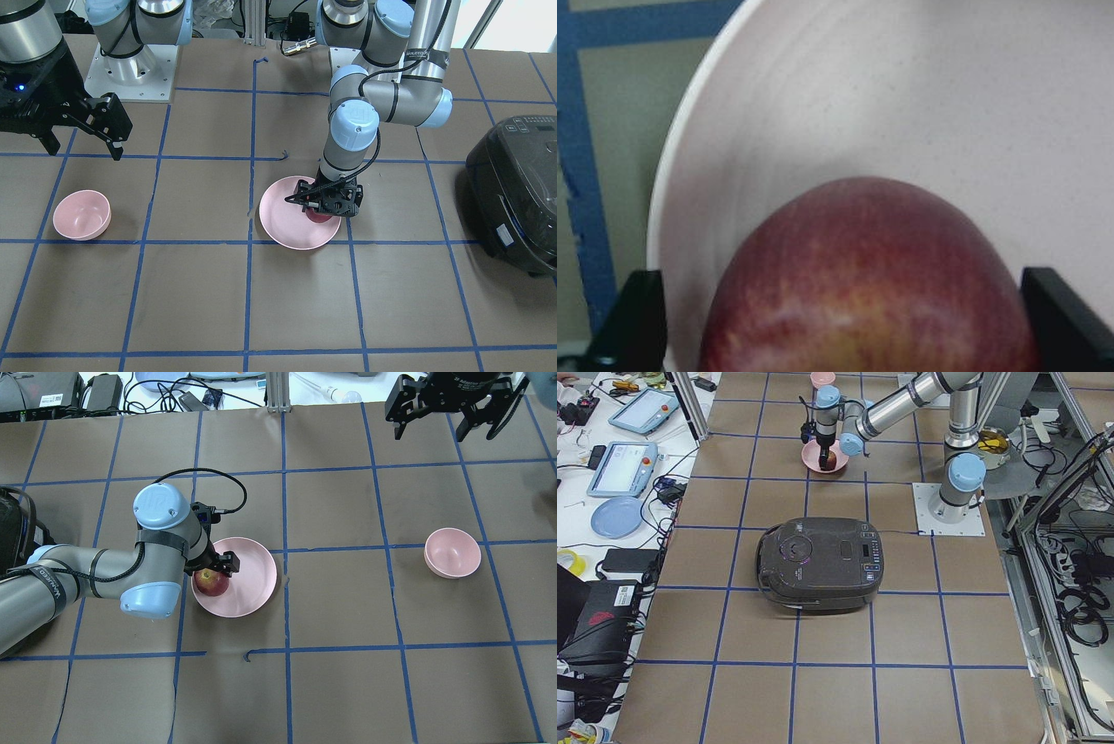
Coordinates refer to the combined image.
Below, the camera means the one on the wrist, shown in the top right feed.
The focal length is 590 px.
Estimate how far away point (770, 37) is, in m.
0.140
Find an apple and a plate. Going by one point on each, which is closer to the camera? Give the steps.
Apple: pixel (871, 322), depth ≈ 11.0 cm
Plate: pixel (954, 70), depth ≈ 15.7 cm
Depths: 11.0 < 15.7
Closer to the camera: apple
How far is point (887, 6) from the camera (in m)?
0.149
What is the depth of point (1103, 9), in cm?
15.1
